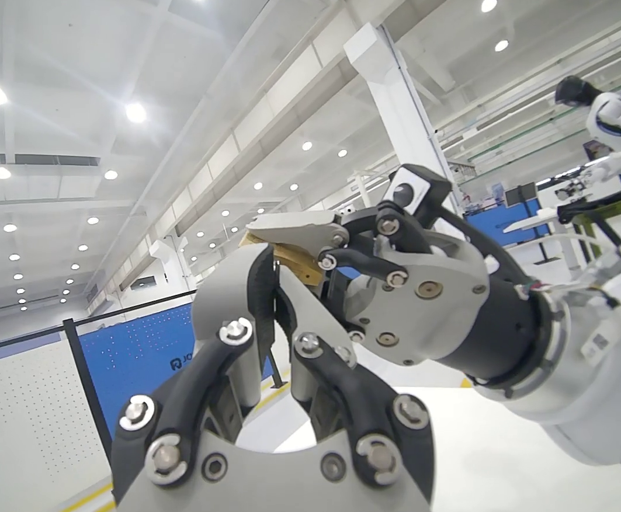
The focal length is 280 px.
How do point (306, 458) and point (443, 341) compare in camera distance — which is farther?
point (443, 341)

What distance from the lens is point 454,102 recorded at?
5.767 metres

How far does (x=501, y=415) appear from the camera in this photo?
422 millimetres

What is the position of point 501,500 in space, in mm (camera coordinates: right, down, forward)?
(209, 264, 285)

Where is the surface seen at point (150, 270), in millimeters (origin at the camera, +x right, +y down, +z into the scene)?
(-3856, 341, 6372)

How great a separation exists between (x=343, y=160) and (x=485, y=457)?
20.935ft

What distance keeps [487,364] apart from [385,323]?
0.233ft

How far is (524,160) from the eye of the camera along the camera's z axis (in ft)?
18.781

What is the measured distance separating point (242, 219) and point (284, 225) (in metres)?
6.606

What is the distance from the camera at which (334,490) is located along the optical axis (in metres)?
0.054

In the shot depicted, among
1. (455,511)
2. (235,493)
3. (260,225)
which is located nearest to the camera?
(235,493)

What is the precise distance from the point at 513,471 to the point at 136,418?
435mm

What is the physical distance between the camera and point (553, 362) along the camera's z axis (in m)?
0.168

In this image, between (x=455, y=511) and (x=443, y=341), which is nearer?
(x=443, y=341)

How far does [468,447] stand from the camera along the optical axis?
38.3 centimetres

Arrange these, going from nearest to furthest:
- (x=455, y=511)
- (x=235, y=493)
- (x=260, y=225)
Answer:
1. (x=235, y=493)
2. (x=260, y=225)
3. (x=455, y=511)

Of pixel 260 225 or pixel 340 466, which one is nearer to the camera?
pixel 340 466

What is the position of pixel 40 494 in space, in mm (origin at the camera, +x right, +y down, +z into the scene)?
(-1532, 1361, 1237)

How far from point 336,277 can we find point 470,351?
0.090 m

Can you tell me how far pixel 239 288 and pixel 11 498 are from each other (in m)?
2.348

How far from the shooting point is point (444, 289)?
152 millimetres

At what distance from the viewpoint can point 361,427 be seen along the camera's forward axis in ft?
0.218

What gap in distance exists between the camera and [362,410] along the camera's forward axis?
0.231 feet
